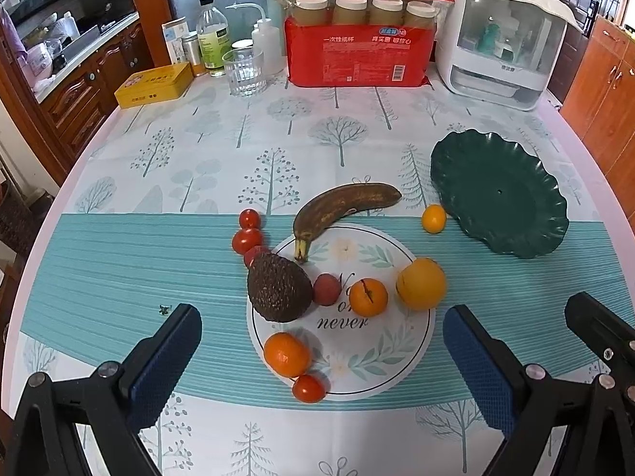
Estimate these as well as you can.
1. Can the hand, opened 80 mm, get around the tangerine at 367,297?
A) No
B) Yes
B)
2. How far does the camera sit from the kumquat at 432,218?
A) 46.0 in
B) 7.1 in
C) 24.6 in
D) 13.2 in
D)
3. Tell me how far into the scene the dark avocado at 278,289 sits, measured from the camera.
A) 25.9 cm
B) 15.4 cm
A)
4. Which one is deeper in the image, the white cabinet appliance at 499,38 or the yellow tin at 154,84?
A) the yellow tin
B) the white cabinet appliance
A)
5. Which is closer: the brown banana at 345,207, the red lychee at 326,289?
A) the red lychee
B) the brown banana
A)
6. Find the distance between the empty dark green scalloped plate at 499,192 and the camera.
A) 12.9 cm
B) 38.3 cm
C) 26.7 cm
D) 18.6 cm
B)
